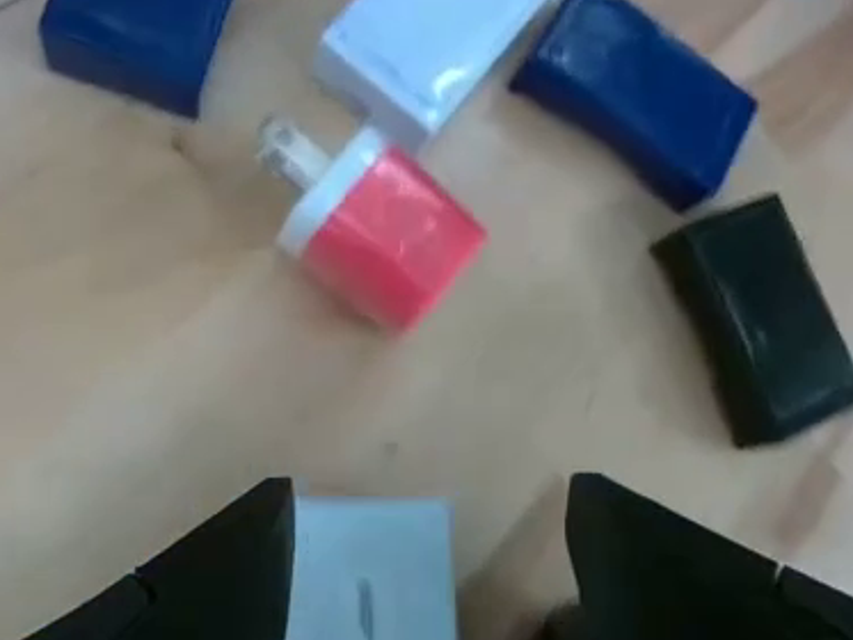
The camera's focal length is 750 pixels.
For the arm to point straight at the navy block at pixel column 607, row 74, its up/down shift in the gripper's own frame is 2.6 in up.
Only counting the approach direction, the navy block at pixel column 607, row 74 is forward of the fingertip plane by 4.5 in.
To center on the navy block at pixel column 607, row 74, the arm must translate right.
